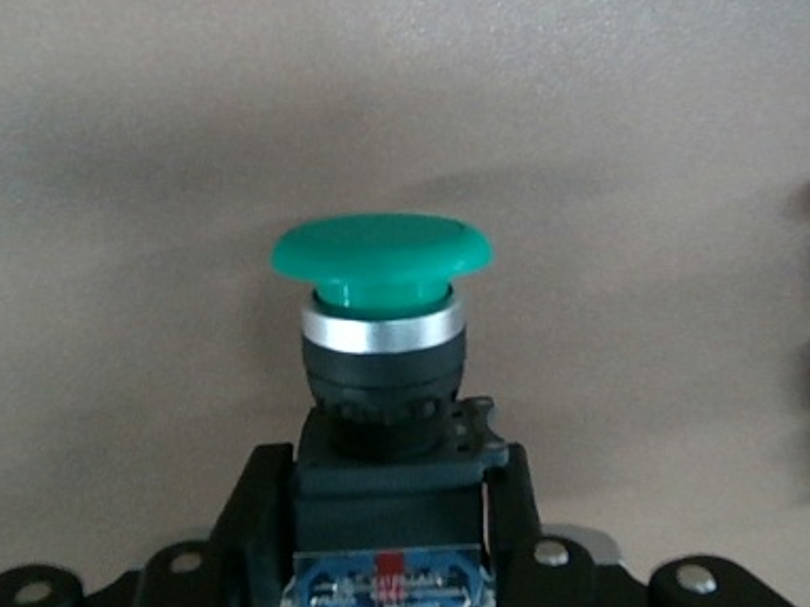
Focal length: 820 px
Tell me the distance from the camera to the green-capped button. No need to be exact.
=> Approximately 5 inches
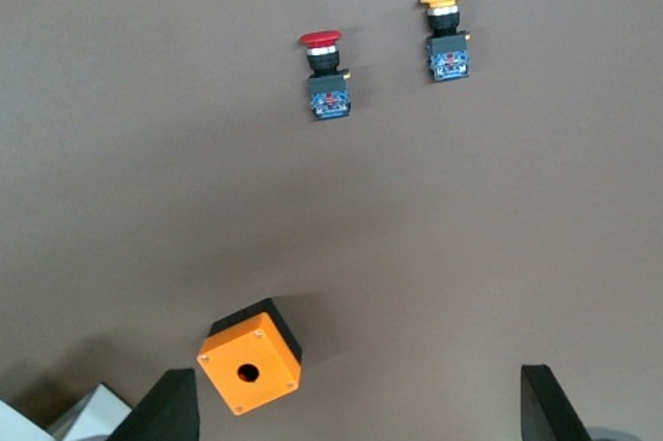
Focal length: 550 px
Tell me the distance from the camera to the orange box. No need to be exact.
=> Approximately 21 inches
